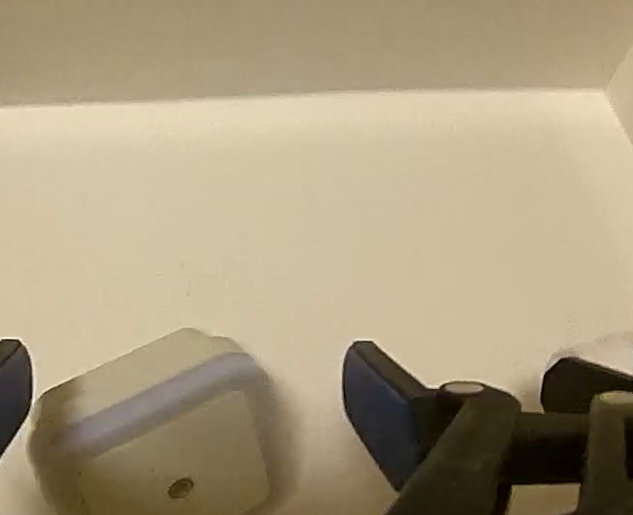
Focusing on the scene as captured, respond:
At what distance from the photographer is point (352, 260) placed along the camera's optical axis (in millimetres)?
275

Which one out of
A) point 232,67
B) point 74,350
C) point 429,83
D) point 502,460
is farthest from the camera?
point 429,83

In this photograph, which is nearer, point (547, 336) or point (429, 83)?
point (547, 336)

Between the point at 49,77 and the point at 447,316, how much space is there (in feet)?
0.60

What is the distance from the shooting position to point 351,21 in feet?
0.90

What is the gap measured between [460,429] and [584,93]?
30.0 cm

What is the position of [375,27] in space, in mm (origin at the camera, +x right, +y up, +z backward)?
(25, 92, -281)

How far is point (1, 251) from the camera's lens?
0.804 ft

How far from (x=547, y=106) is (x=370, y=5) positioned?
0.388 ft

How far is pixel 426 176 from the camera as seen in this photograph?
30.2 cm

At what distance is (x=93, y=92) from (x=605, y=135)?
24.5cm

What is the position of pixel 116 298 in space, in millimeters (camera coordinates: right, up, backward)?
(-70, -15, -247)

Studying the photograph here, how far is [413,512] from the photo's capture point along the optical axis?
73 millimetres

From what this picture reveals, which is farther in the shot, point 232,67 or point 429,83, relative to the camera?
point 429,83

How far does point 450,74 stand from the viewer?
316 millimetres

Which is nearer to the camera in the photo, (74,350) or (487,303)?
(74,350)

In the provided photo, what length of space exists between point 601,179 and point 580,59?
59mm

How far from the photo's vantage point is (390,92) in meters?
0.32

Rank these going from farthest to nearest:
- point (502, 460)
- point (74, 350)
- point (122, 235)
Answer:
point (122, 235), point (74, 350), point (502, 460)

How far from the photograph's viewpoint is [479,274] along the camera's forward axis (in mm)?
284

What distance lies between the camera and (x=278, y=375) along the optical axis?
24.6 centimetres

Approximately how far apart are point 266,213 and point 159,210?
1.61 inches

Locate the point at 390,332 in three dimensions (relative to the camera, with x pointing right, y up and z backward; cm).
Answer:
(2.7, -2.8, -26.3)
